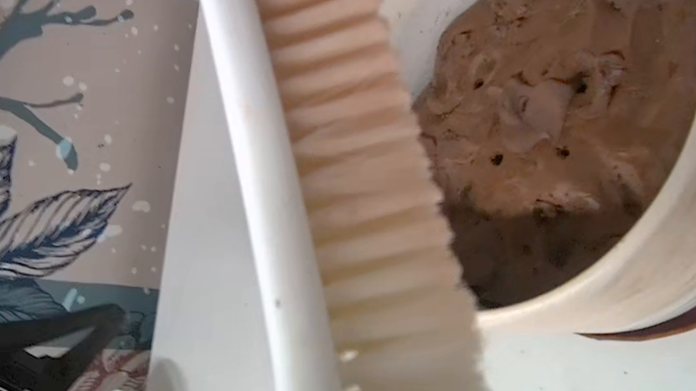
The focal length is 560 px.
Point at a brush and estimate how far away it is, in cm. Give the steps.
Position in the image: (368, 311)
Edge pixels: (265, 328), (474, 304)
Apparent span = sqrt((474 - 265)^2 + (328 - 304)^2) = 210 px
Physical span ≈ 3.1 cm
Depth = focal length * physical span / apparent span = 560 * 3.1 / 210 = 8.3 cm
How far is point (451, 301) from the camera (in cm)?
8.5
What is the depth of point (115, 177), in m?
0.828
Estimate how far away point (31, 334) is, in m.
0.305
